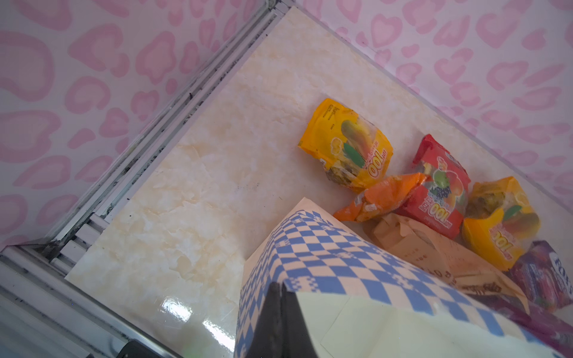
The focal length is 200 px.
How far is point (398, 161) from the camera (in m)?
0.48
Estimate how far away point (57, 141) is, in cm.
28.3
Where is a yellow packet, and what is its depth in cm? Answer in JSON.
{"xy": [353, 149], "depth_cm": 39.1}
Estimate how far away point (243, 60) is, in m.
0.47
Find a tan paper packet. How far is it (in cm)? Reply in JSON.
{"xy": [400, 235], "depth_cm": 31.5}
